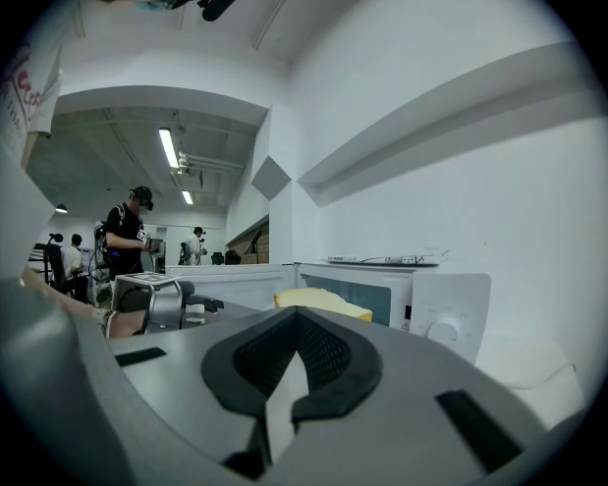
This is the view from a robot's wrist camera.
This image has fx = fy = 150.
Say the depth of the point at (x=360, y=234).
0.671 m
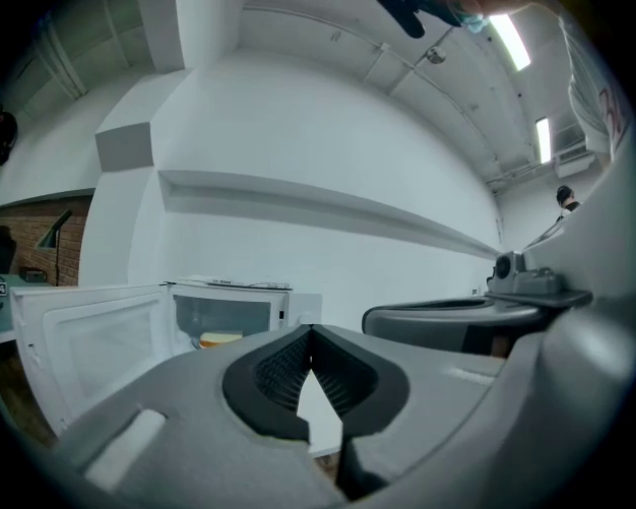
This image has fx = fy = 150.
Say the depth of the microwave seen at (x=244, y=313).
0.606 m
